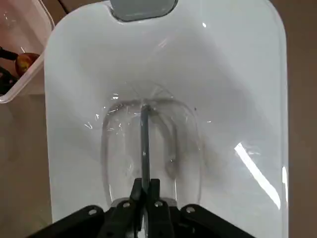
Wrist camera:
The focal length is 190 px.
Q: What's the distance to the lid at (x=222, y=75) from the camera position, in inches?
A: Close to 6.6 in.
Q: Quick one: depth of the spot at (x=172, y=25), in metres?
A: 0.172 m from the camera.
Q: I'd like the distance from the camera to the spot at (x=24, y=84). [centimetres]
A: About 39.0 cm.
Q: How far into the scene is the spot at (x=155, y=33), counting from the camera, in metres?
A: Around 0.176 m.
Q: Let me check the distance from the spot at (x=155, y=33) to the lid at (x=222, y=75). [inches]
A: That's roughly 2.9 in.
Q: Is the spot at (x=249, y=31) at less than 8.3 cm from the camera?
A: Nope.
